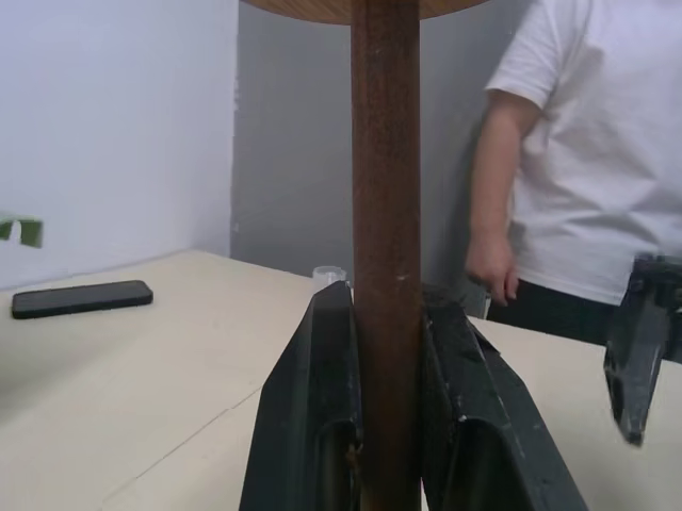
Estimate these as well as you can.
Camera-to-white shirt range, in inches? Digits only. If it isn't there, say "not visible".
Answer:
26.8
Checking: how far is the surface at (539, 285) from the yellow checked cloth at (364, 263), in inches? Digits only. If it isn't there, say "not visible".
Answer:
not visible
